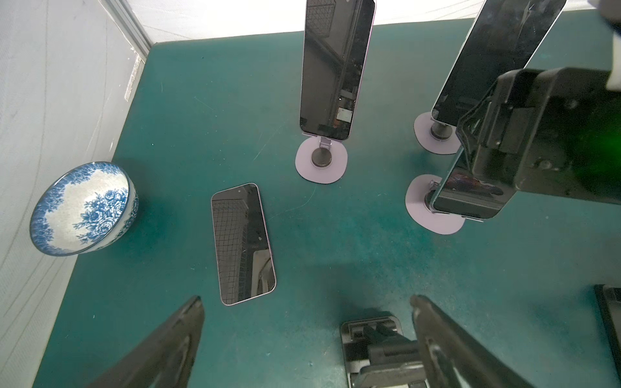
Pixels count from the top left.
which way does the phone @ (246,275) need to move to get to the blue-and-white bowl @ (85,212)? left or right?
left
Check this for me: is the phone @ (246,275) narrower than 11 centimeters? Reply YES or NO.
YES
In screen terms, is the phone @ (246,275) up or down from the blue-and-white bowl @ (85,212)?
down
